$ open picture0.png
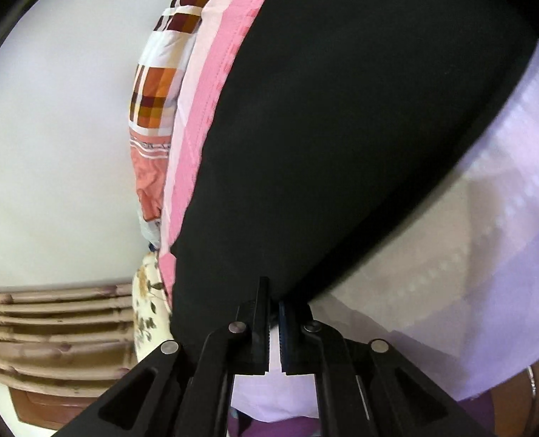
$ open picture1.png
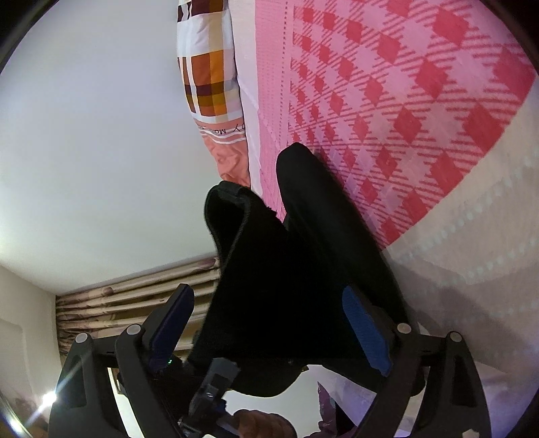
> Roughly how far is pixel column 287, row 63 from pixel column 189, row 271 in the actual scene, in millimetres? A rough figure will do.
1432 mm
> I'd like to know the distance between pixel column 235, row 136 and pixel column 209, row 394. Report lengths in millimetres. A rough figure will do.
551 mm
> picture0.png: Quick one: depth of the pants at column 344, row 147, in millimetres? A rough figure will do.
87 mm
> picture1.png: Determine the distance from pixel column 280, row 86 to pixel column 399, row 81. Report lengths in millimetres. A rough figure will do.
159 mm
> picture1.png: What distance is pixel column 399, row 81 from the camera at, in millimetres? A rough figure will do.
56 mm
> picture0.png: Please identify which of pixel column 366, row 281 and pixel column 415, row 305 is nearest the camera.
Pixel column 415, row 305
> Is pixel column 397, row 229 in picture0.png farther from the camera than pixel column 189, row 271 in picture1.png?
No
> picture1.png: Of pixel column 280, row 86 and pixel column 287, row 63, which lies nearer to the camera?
Pixel column 287, row 63
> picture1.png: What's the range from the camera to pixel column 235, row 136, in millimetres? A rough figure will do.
517 mm
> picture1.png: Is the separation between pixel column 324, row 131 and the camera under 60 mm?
No
